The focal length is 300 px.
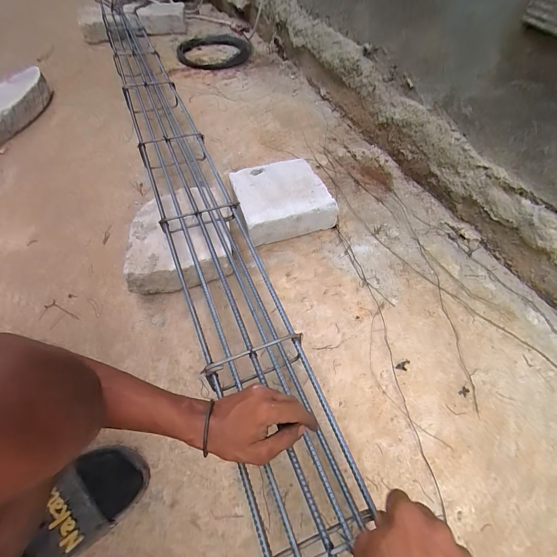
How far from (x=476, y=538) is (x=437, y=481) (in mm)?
74

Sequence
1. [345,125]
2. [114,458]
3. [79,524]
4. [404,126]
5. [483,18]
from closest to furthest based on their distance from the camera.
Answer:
[79,524], [114,458], [483,18], [404,126], [345,125]

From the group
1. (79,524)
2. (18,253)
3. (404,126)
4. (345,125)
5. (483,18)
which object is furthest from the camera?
(345,125)

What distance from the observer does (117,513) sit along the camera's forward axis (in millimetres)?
393

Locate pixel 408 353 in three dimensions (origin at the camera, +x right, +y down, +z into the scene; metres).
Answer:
(0.240, 0.139, 0.548)

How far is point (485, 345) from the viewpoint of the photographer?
56.1 cm

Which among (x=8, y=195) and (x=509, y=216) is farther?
(x=8, y=195)

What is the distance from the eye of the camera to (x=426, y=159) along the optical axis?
752mm

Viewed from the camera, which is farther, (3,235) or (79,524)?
(3,235)

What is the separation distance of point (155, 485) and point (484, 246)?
79.9 cm

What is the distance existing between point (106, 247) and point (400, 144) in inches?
31.55

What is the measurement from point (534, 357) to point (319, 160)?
27.37 inches

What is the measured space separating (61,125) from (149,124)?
374mm

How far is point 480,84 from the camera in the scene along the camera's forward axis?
591mm

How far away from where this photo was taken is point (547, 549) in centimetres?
40.4

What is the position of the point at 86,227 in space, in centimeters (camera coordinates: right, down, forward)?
(-47.3, -12.4, 72.7)

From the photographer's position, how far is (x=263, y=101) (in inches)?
42.39

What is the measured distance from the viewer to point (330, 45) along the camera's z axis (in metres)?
1.003

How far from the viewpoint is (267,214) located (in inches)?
25.23

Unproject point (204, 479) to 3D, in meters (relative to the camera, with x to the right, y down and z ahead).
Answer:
(-0.109, 0.295, 0.435)

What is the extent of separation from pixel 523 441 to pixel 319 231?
53.2 centimetres

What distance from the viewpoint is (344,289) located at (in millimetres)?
631
